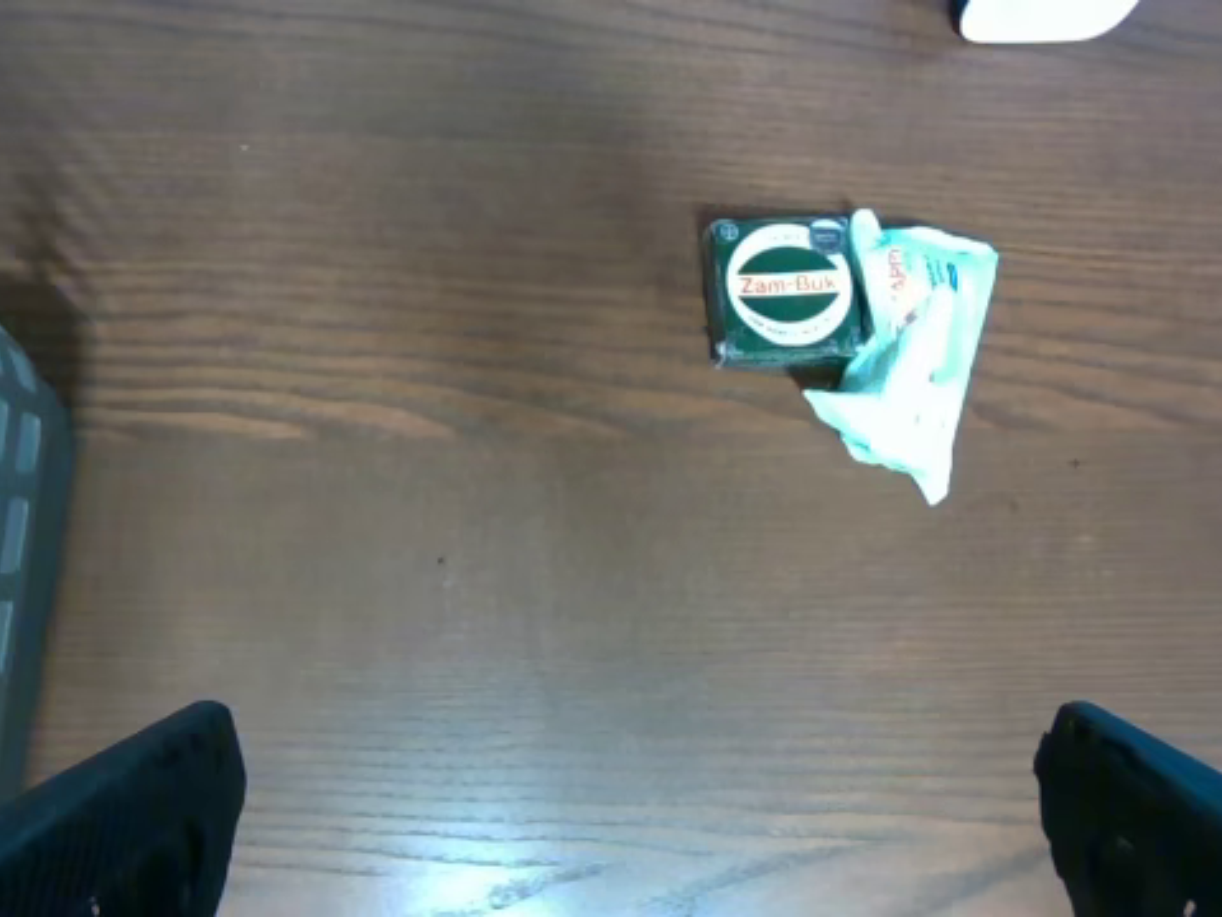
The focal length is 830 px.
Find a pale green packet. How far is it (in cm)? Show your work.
Position in the image: (894, 408)
Edge pixels: (871, 463), (934, 229)
Size in the image = √((934 − 871)² + (463 − 229)²) = 242 px
Actual size ≈ 11.0 cm
Distance = focal length × actual size / size in the image = 830 × 11.0 / 242 = 37.7 cm
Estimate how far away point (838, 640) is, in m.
0.365
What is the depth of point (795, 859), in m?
0.349
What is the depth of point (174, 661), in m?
0.338
